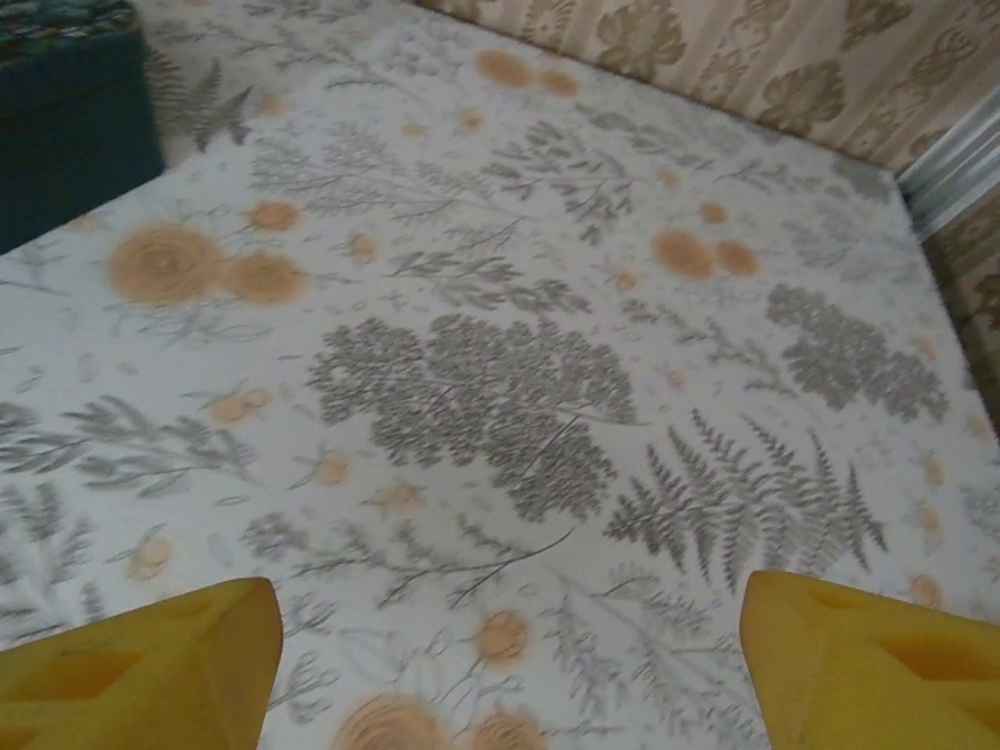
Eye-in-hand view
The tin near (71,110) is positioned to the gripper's left.
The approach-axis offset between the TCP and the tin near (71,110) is 18.6 cm.
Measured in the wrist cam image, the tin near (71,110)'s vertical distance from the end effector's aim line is 6.6 cm up.
